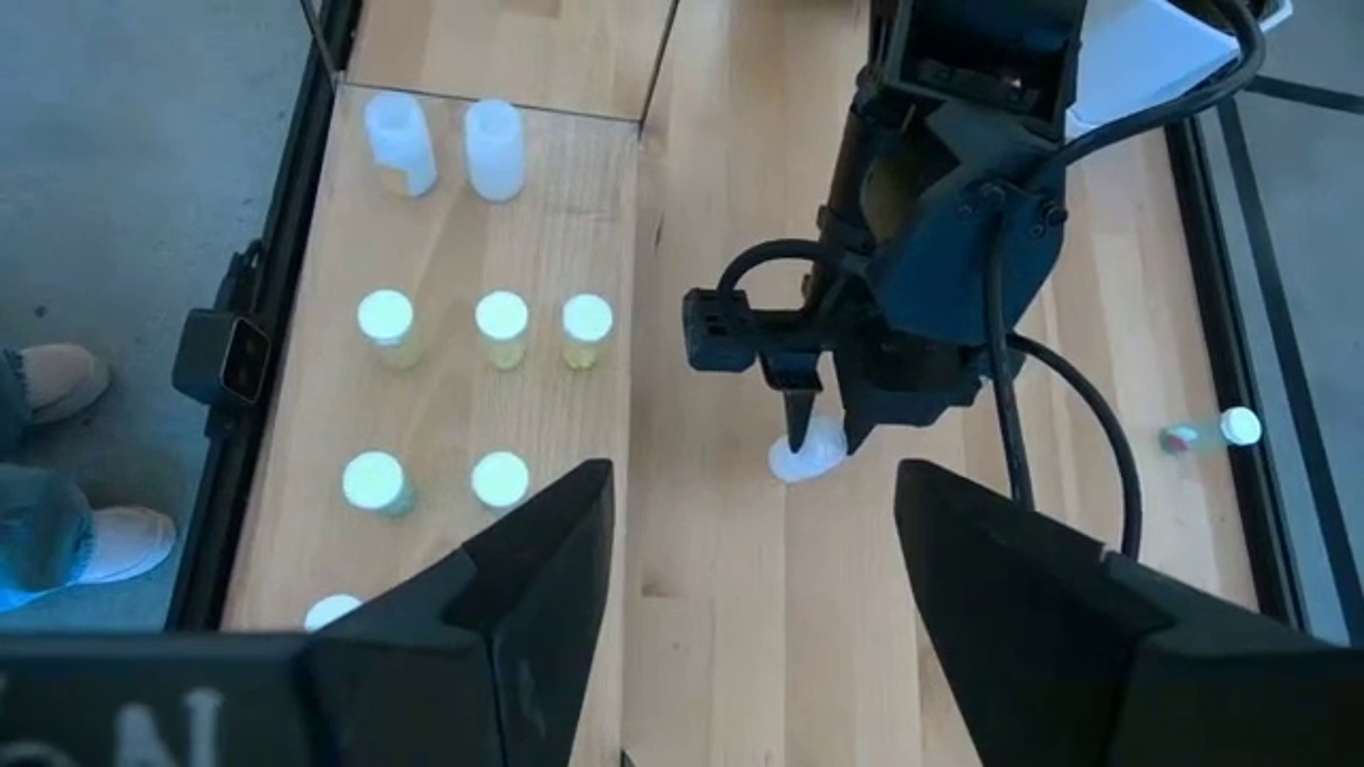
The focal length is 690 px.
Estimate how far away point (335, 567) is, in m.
0.362
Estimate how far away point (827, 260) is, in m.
0.338
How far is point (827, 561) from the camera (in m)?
0.466
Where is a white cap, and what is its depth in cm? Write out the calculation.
Location: (499, 480)
Opposite edges: (472, 480), (529, 480)
Size in the image = 529 - 472 = 57 px
Actual size ≈ 2.7 cm
Distance from the camera = focal length · actual size / size in the image = 690 · 2.7 / 57 = 32.7 cm
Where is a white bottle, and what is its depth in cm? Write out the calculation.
Location: (495, 135)
Opposite edges: (465, 151), (525, 151)
Size in the image = 525 - 465 = 60 px
Actual size ≈ 3.4 cm
Distance from the camera = focal length · actual size / size in the image = 690 · 3.4 / 60 = 39.1 cm
